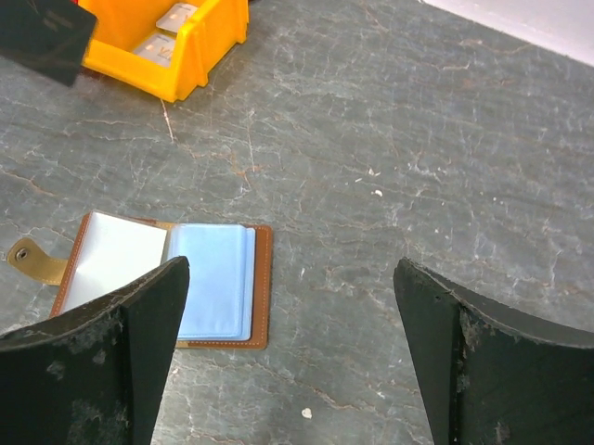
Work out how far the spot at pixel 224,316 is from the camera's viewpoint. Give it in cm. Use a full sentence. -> The distance from the camera to the spot at pixel 224,316 is 27.3 cm.
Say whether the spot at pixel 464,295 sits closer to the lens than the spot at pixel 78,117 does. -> yes
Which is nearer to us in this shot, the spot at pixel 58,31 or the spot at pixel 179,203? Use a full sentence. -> From the camera's viewpoint, the closer of the spot at pixel 58,31 and the spot at pixel 179,203 is the spot at pixel 58,31.
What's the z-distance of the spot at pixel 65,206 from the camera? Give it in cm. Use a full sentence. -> The z-distance from the camera to the spot at pixel 65,206 is 32.1 cm.
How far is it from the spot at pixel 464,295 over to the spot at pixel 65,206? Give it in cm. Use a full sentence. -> The estimated distance from the spot at pixel 65,206 to the spot at pixel 464,295 is 33.7 cm.
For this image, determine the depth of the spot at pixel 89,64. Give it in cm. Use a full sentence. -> From where the picture was taken, the spot at pixel 89,64 is about 36.9 cm away.
